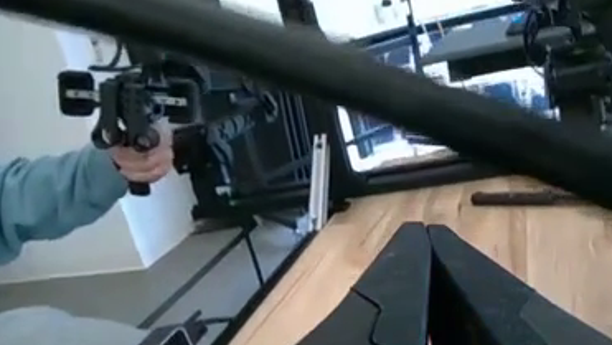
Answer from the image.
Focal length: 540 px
<question>The point at (x=165, y=213) — depth? I need it in centimetres. Leave out the unit.</question>
<answer>308.7</answer>
<question>Which is closest to the camera between the point at (x=530, y=269) and the point at (x=307, y=226)?</question>
<answer>point at (x=530, y=269)</answer>
<question>Which is nearer to the camera, would you say: the point at (x=365, y=284) or the point at (x=5, y=60)?</question>
<answer>point at (x=365, y=284)</answer>
